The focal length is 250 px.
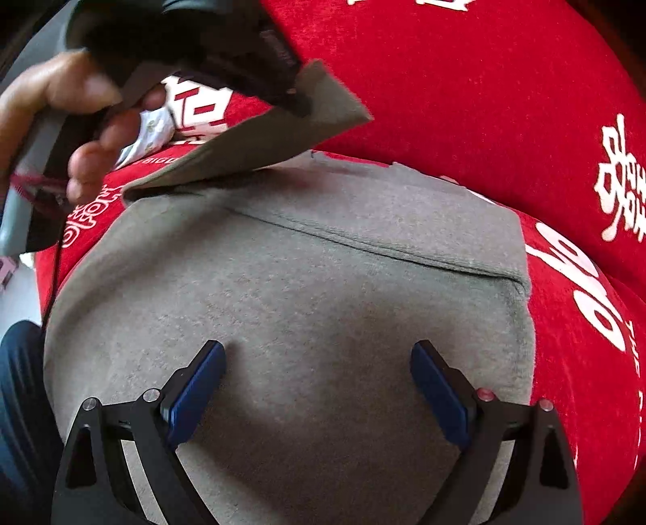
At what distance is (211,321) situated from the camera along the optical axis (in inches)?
5.25

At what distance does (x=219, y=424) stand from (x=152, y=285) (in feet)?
0.377

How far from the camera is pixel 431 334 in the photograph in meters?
0.123

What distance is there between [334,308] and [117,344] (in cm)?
14.9

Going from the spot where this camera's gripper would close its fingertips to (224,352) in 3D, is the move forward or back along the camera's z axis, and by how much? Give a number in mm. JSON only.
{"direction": "back", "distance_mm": 19}

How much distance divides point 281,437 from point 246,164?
0.238m

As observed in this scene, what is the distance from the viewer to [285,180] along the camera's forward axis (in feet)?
0.792

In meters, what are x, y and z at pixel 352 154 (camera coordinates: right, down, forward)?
(0.057, -0.196, 0.368)

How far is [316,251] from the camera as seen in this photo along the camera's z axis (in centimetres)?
17.2

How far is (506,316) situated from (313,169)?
0.891ft

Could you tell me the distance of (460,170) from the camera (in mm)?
286

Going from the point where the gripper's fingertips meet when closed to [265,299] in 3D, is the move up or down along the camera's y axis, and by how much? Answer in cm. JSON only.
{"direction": "up", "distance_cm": 2.2}

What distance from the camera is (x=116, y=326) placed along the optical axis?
0.132 m

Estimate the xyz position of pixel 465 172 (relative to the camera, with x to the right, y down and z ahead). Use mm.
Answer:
(210, -146, 284)

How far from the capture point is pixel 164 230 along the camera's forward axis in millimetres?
200

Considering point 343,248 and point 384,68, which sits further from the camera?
point 384,68

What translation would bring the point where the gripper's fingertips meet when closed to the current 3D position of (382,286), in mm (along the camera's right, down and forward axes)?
(39, -30, 19)

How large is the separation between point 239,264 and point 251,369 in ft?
0.250

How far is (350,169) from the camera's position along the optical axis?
11.86 inches

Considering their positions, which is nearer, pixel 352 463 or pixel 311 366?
pixel 352 463

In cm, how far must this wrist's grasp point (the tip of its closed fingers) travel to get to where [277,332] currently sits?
2.3

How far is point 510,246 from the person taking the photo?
0.157m

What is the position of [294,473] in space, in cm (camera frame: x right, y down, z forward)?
(-1.0, 8.3, 8.0)

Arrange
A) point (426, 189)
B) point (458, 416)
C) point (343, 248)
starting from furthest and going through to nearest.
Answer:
point (426, 189), point (343, 248), point (458, 416)

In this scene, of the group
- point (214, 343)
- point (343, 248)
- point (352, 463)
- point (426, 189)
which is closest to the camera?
point (352, 463)

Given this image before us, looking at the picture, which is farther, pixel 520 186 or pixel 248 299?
pixel 520 186

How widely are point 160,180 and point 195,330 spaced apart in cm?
18.7
